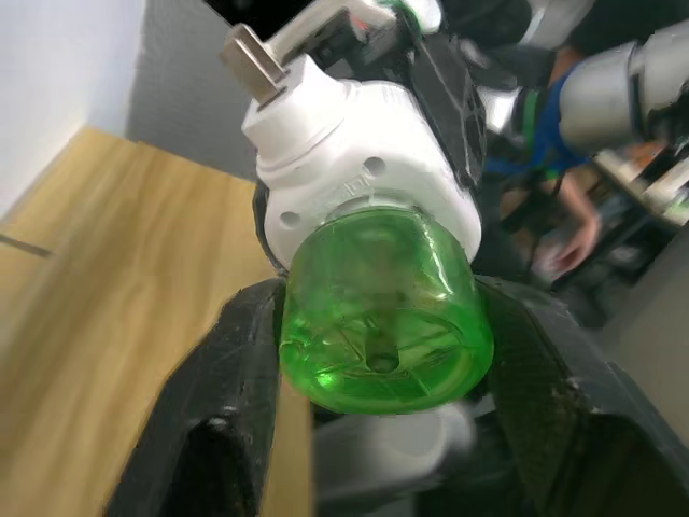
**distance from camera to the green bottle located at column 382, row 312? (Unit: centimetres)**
Approximately 7.9cm

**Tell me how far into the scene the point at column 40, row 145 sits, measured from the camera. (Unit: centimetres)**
Approximately 38.4cm

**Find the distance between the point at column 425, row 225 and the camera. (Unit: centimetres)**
Approximately 9.2cm

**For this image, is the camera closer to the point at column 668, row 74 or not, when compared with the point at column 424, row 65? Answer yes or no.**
No

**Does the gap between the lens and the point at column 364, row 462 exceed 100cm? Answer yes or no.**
No

